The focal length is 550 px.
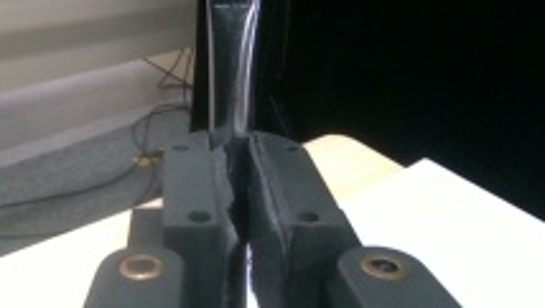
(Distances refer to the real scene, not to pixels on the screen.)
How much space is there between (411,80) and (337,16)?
231mm

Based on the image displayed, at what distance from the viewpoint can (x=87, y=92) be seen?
1890 mm

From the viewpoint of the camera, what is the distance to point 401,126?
1.20m

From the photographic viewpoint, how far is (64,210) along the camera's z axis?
4.667 feet

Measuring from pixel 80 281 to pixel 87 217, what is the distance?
1108 mm

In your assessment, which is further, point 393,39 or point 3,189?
point 3,189

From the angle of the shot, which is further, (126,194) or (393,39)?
(126,194)

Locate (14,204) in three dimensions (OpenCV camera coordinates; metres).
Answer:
(-0.692, 0.138, 1.389)

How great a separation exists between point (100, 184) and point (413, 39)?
93.0cm

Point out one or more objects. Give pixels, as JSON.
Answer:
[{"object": "brush", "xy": [233, 31]}]

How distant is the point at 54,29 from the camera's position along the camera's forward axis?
4.524 ft

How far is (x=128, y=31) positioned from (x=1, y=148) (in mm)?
522

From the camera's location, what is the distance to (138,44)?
5.315ft

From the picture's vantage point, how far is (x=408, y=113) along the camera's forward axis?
1.18 m

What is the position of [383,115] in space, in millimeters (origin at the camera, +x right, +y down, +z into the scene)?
(228, -82, 1228)

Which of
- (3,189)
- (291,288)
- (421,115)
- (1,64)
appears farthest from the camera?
(3,189)

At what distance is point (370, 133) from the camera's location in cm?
127.0

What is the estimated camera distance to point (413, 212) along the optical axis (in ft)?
1.59
